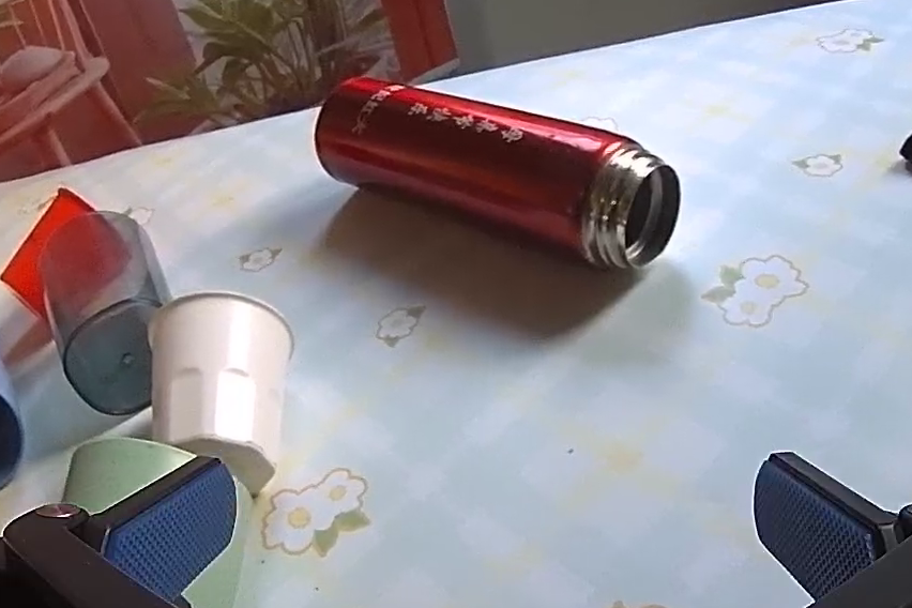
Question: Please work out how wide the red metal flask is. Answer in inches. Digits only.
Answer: 2.1

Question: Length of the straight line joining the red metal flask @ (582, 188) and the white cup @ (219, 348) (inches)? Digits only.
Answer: 6.3

